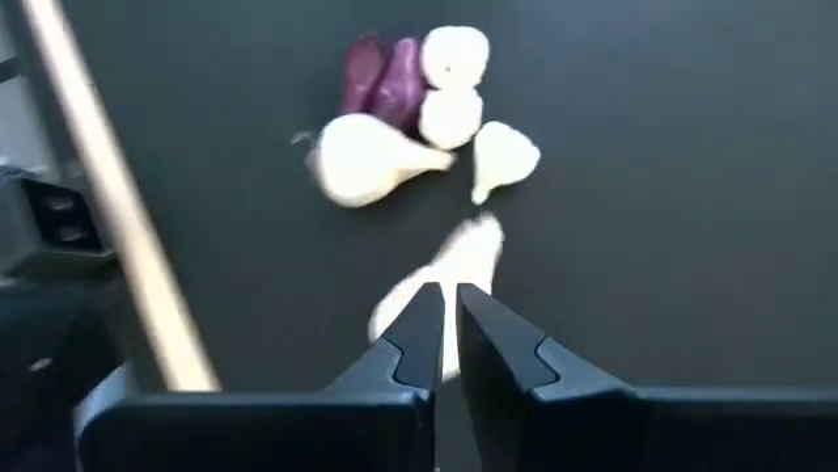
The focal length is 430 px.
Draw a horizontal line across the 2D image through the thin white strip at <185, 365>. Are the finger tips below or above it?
The finger tips appear above the thin white strip at <185, 365> in the 2D image.

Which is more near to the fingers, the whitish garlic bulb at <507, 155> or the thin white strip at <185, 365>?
The whitish garlic bulb is the nearer one.

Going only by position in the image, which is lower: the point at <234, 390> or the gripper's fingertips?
The point at <234, 390> is lower in the image.

